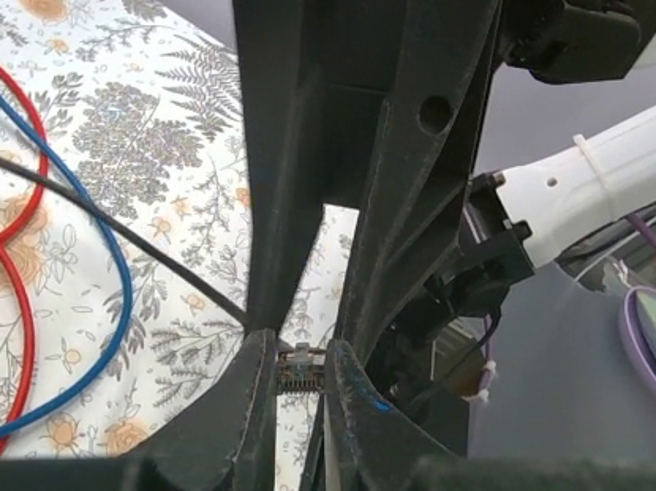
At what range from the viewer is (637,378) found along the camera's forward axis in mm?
727

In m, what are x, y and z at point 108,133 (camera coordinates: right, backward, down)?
(-0.177, -0.498, -0.090)

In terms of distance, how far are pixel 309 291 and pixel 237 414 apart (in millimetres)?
425

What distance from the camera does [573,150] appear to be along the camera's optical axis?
44.7cm

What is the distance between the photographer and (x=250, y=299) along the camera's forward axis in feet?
0.555

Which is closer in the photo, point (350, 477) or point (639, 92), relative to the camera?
point (350, 477)

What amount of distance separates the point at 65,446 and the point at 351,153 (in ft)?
0.830

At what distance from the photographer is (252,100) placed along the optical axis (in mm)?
168

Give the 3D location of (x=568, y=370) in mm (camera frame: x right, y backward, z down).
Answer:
(255, -660, 133)

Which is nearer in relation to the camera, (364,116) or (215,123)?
(364,116)

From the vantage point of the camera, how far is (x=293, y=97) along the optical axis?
0.165 m

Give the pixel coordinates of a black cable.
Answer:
(59, 187)

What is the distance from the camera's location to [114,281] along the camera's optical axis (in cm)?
41.8

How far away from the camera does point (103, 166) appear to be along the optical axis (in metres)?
0.475

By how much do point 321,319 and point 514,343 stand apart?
0.781 ft

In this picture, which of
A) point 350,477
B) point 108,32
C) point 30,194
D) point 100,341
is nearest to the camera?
point 350,477

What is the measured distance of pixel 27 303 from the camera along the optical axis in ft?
1.174

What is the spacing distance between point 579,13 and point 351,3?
0.120 meters
